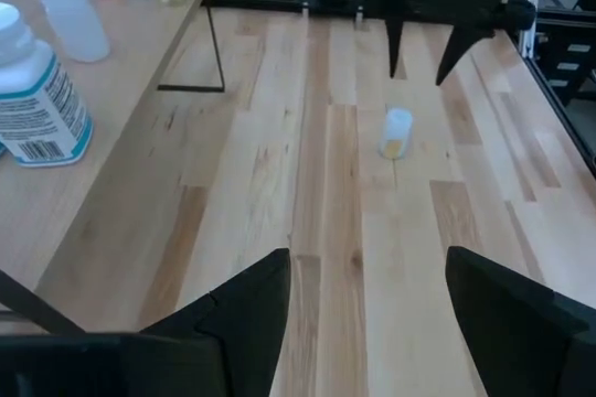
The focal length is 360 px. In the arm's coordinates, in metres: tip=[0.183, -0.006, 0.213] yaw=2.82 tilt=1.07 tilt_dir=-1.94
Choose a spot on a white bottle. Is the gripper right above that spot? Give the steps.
White bottle: pixel (34, 115)
Spot straight below the gripper: below the picture
Offset right in the picture ~ -0.176 m
Offset up in the picture ~ 0.109 m
Picture right, in the arm's axes = (cos(yaw), sin(yaw)) = (cos(2.82), sin(2.82)) = (-0.949, 0.316)
Picture up, in the arm's axes = (-sin(yaw), cos(yaw)) = (-0.316, -0.949)
Move = offset right * picture right + offset up * picture up = -0.176 * (-0.949, 0.316) + 0.109 * (-0.316, -0.949) = (0.133, -0.159) m
Goal = tip + move = (0.183, -0.006) + (0.133, -0.159) = (0.316, -0.165) m
Distance to move = sqrt(0.133**2 + (-0.159)**2) = 0.207 m
Lined up (within 0.02 m)? 0.207 >= 0.02, so no
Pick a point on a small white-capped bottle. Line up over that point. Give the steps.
Small white-capped bottle: pixel (400, 117)
Spot straight below the gripper: below the picture
Offset right in the picture ~ 0.079 m
Offset up in the picture ~ 0.299 m
Picture right, in the arm's axes = (cos(yaw), sin(yaw)) = (cos(2.82), sin(2.82)) = (-0.949, 0.316)
Picture up, in the arm's axes = (-sin(yaw), cos(yaw)) = (-0.316, -0.949)
Move = offset right * picture right + offset up * picture up = 0.079 * (-0.949, 0.316) + 0.299 * (-0.316, -0.949) = (-0.169, -0.259) m
Goal = tip + move = (0.183, -0.006) + (-0.169, -0.259) = (0.014, -0.265) m
Distance to move = sqrt((-0.169)**2 + (-0.259)**2) = 0.309 m
Lined up already (within 0.02 m)? 0.309 >= 0.02, so no
